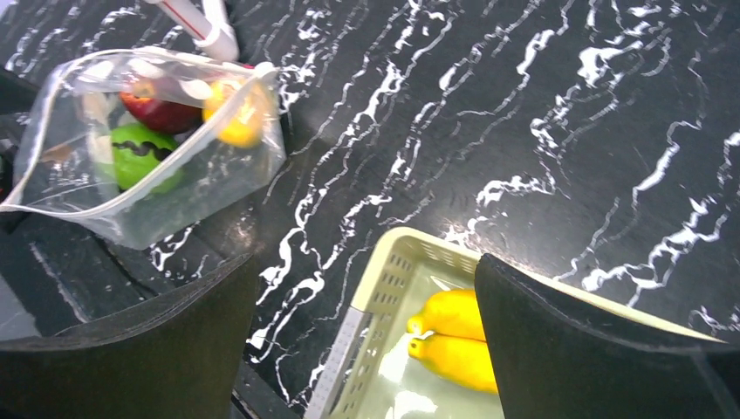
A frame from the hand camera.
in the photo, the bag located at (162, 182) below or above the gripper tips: above
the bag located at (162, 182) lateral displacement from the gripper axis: 15.2 cm left
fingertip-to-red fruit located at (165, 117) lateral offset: 19.5 cm left
